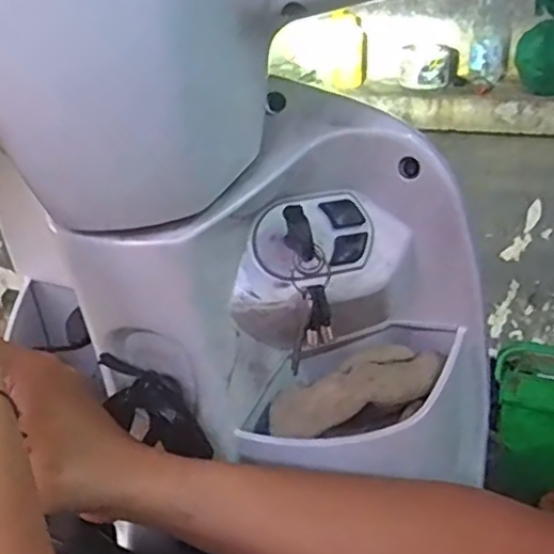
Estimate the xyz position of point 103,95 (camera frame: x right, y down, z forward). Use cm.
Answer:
(-7.4, -7.7, 28.1)

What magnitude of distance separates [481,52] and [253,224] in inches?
46.70

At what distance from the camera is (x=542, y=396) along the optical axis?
1.365 metres

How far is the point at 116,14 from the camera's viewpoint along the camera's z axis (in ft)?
0.861

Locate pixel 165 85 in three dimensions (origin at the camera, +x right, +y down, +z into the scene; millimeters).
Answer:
(-47, -81, 281)

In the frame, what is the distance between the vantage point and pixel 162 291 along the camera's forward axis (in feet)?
1.236

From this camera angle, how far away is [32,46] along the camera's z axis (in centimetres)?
27.2

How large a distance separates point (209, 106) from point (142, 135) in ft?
0.111

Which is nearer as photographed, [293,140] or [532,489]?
[293,140]

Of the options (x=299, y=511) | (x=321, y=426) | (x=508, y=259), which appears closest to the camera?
(x=299, y=511)

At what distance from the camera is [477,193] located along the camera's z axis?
147.7 cm

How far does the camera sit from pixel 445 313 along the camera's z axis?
0.475m

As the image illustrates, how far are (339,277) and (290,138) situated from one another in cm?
9.2

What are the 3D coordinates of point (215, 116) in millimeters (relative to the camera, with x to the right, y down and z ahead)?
(-29, -74, 307)

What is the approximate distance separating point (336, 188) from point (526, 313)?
1.200 meters

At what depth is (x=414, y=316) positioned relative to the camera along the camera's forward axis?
48.3 centimetres

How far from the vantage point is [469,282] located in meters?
0.449

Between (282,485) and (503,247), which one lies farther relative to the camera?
(503,247)

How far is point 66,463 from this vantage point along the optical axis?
34.5cm

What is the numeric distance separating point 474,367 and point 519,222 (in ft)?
3.526

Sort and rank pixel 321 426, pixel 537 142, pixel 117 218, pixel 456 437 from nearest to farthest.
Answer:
pixel 117 218
pixel 321 426
pixel 456 437
pixel 537 142

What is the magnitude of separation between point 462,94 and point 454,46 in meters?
0.167

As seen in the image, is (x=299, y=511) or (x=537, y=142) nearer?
(x=299, y=511)
